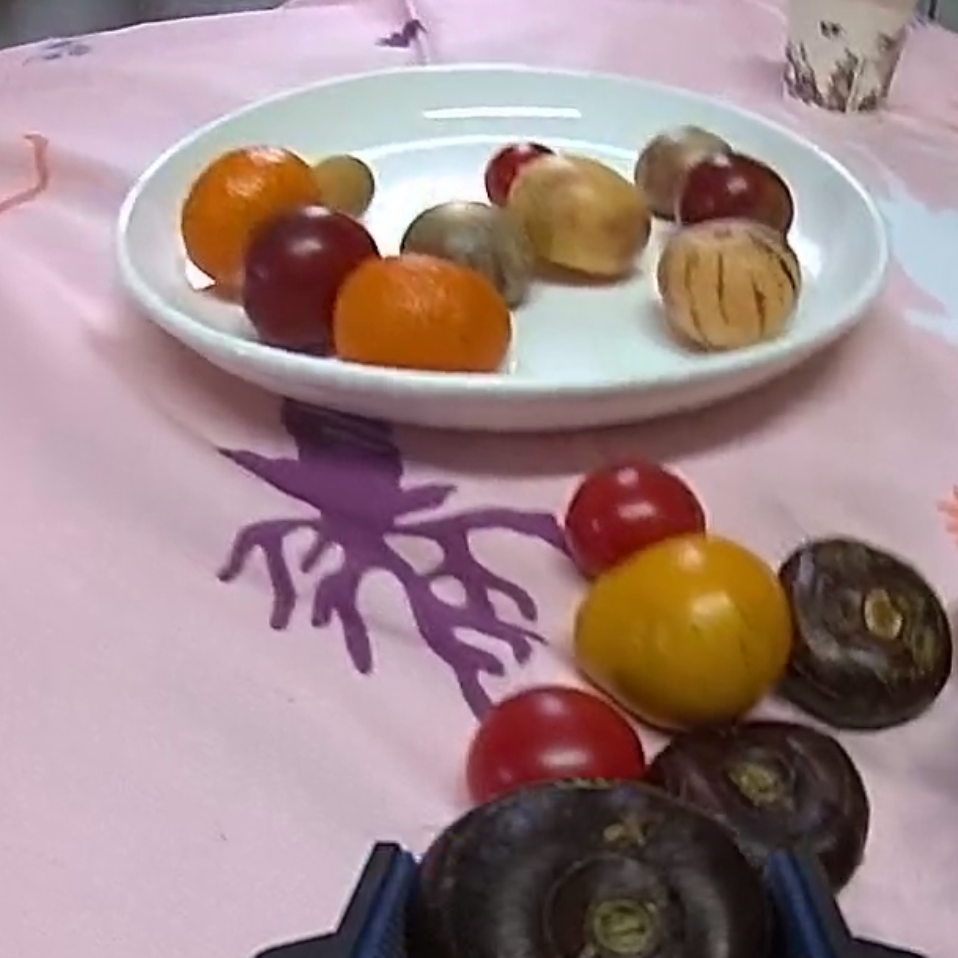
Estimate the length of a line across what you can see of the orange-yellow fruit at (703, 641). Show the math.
Real size ≈ 3.8 cm
Endpoints: (612, 568), (767, 693)
Size in the image = √((767 − 612)² + (693 − 568)²) = 199 px
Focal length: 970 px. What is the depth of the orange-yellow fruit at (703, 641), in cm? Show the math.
Depth = focal length × real size / size in the image = 970 × 3.8 / 199 = 18.5 cm
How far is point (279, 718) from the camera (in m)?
0.191
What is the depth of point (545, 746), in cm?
16.7
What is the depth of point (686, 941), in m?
0.101
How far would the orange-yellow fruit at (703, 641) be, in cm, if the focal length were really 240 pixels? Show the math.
Depth = focal length × real size / size in the image = 240 × 3.8 / 199 = 4.6 cm
